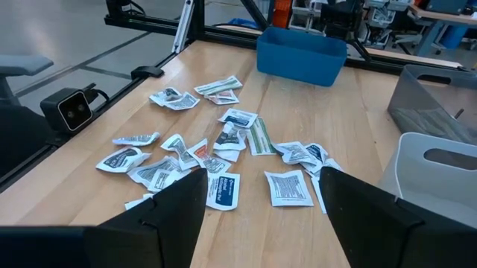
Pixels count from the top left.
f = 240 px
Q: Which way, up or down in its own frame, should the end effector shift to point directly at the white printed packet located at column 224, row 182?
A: down
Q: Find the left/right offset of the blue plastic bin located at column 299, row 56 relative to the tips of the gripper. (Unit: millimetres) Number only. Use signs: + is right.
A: +108
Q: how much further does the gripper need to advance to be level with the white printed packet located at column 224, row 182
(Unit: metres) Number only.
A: 0.152
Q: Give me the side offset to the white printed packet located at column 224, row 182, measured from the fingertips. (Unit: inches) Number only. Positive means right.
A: -1.1
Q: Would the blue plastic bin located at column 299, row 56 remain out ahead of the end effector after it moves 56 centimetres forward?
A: no
